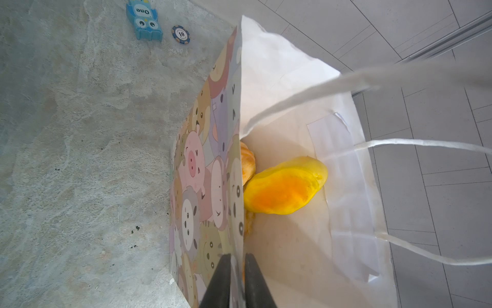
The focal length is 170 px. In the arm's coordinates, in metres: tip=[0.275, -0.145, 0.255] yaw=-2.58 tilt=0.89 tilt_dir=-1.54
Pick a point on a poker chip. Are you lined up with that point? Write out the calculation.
Poker chip: at (180, 33)
Where the gripper would land, going straight down: (163, 228)
Error right in the image ≈ -0.006 m (as if seen from straight overhead; perspective puts the point's pixel right of the landing spot)
Error up in the image ≈ 0.376 m
Image right, in the arm's axes = (cos(yaw), sin(yaw)) = (cos(-2.58), sin(-2.58)) = (-0.846, -0.533)
Image up, in the arm's axes = (-sin(yaw), cos(yaw)) = (0.533, -0.846)
Move = error right × image right + error up × image up = -0.006 × (-0.846, -0.533) + 0.376 × (0.533, -0.846) = (0.205, -0.315) m
Goal = tip + move = (0.275, -0.145) + (0.205, -0.315) = (0.480, -0.460) m
Distance to move = √(0.205² + (-0.315)²) = 0.376 m
Lined up (within 0.02 m)? 0.376 ≥ 0.02, so no
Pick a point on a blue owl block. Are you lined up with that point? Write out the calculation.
Blue owl block: at (142, 15)
Where the gripper would land, going straight down: (163, 228)
Error right in the image ≈ -0.078 m
Error up in the image ≈ 0.367 m
Image right, in the arm's axes = (cos(yaw), sin(yaw)) = (cos(-2.58), sin(-2.58)) = (-0.846, -0.533)
Image up, in the arm's axes = (-sin(yaw), cos(yaw)) = (0.533, -0.846)
Move = error right × image right + error up × image up = -0.078 × (-0.846, -0.533) + 0.367 × (0.533, -0.846) = (0.262, -0.269) m
Goal = tip + move = (0.275, -0.145) + (0.262, -0.269) = (0.537, -0.414) m
Distance to move = √(0.262² + (-0.269)²) = 0.376 m
Lined up (within 0.02 m)? 0.376 ≥ 0.02, so no
